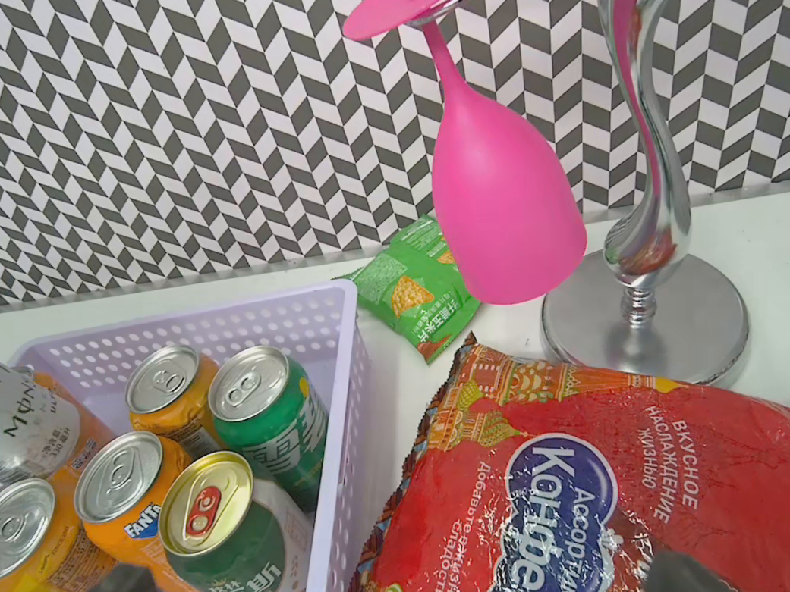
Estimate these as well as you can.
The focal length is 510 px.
distance left right from fingers to the green snack bag at (408, 282)?
Answer:
Just about 3.2 centimetres to the right.
distance left right from fingers to the red snack bag at (570, 468)?
Answer:
Just about 11.4 centimetres to the right.
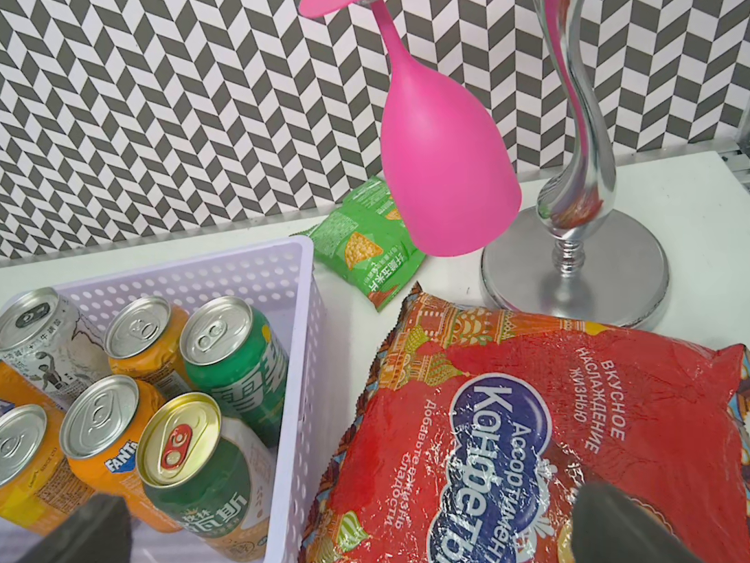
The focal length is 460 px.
distance left right from fingers to the orange can at (23, 482)?
Answer:
Just about 19.1 centimetres to the left.
distance left right from fingers to the red snack bag at (509, 407)?
Answer:
Just about 11.7 centimetres to the right.
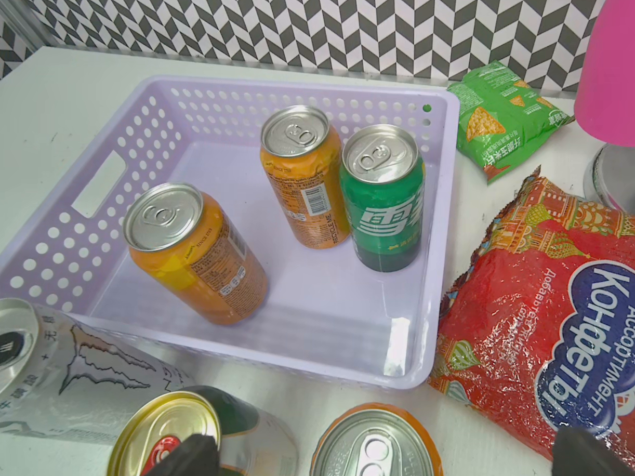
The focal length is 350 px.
distance left right from fingers to the silver can at (20, 370)?
Answer:
Just about 15.9 centimetres to the left.
distance left right from fingers to the red snack bag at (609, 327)?
Answer:
Just about 16.9 centimetres to the right.
